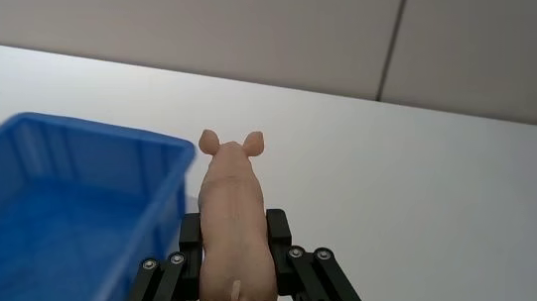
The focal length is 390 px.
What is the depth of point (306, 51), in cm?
52.2
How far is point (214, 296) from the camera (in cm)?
14.0
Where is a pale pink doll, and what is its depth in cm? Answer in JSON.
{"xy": [232, 202], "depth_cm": 16.4}
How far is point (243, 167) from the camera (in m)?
0.180
